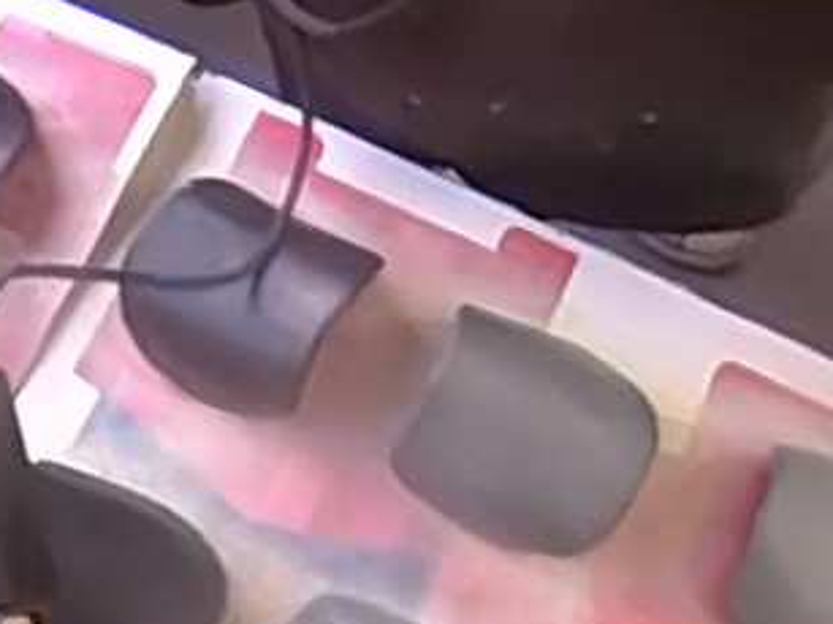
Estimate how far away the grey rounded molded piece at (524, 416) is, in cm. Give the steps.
Opposite edges: (421, 390), (636, 495)
Real size ≈ 9.7 cm
Size in the image = √((636 − 421)² + (495 − 390)²) = 239 px
Focal length ≈ 1700 px
Distance from the camera = focal length × real size / size in the image = 1700 × 9.7 / 239 = 69.0 cm
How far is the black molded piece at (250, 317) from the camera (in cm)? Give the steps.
Opposite edges: (134, 236), (319, 348)
Real size ≈ 9.0 cm
Size in the image = √((319 − 134)² + (348 − 236)²) = 216 px
Distance from the camera = focal length × real size / size in the image = 1700 × 9.0 / 216 = 70.8 cm
